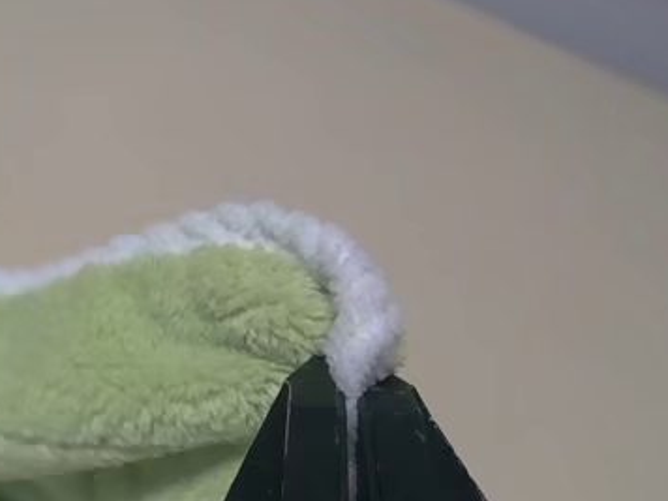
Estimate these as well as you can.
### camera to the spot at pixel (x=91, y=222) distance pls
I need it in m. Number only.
0.364

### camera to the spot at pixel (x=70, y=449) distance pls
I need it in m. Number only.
0.163

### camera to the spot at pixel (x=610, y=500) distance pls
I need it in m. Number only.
0.344

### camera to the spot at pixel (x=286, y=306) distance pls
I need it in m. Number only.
0.132

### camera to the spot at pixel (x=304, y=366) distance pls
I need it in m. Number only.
0.117

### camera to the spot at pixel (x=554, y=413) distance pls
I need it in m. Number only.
0.382

